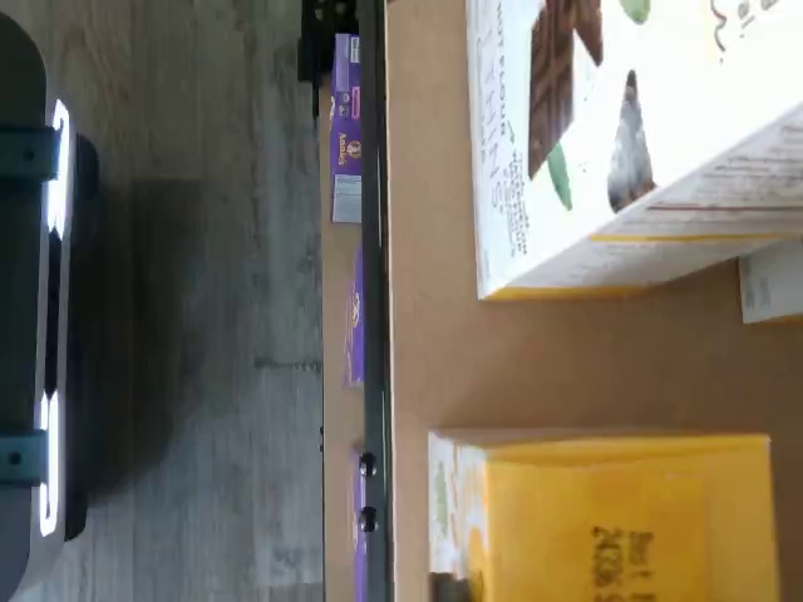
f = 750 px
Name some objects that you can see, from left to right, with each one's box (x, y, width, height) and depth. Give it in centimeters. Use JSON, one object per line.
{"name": "purple box", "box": [330, 34, 31, 189], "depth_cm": 72.1}
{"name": "purple box", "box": [344, 247, 21, 139], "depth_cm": 73.8}
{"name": "purple box", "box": [353, 452, 15, 150], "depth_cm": 68.7}
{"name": "white food box", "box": [467, 0, 336, 298], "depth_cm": 13.7}
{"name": "white food box", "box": [739, 240, 64, 84], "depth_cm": 24.7}

